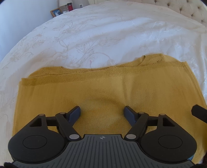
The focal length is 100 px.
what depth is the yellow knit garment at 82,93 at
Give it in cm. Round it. About 14 cm.
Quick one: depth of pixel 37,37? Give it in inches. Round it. About 12 in.
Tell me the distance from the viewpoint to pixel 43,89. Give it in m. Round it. About 0.15 m.
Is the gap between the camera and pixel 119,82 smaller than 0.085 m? No.
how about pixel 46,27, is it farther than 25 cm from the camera Yes.
